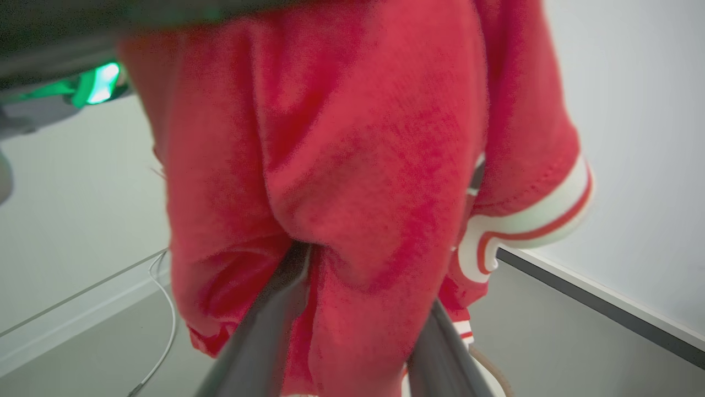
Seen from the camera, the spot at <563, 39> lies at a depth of 45.6 cm.
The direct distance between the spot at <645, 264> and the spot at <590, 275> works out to 10.9 cm.
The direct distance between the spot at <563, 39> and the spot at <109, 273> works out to 94.0 cm.
